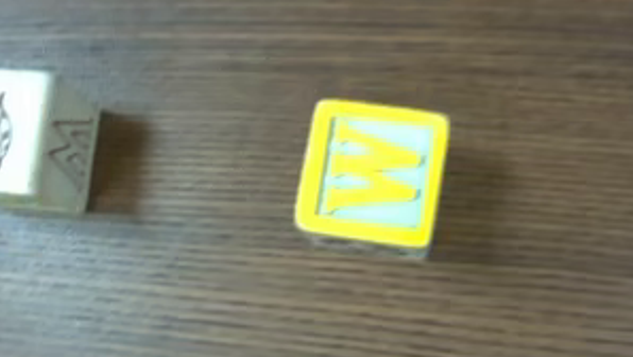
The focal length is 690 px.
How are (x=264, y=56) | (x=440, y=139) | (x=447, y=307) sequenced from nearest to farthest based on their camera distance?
(x=440, y=139) → (x=447, y=307) → (x=264, y=56)

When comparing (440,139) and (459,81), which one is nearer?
(440,139)

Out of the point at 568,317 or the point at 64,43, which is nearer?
the point at 568,317

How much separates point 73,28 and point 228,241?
0.258 feet

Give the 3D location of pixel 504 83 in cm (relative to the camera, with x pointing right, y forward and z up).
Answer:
(4.9, 18.3, 2.4)

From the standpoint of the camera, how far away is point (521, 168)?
178 millimetres

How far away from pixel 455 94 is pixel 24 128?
10.8cm

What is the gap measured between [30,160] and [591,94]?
0.140 metres

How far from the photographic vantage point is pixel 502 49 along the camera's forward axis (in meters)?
0.185

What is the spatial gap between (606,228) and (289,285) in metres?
0.081

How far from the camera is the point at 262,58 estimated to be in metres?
0.193

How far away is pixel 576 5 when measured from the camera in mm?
185

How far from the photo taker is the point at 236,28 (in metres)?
0.195

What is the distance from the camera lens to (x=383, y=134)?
153 mm

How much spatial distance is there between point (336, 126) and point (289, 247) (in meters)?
0.042

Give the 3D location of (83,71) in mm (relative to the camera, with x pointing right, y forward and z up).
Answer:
(-67, 199, 30)

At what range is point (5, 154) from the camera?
164 millimetres

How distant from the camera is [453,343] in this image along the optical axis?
0.170 metres

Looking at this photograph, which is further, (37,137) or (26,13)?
(26,13)

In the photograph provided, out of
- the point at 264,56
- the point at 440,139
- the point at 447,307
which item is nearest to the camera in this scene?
the point at 440,139

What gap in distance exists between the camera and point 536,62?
183mm

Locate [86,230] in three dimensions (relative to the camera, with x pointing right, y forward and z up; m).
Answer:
(-0.064, 0.189, -0.014)

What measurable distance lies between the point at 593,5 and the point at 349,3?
64 millimetres
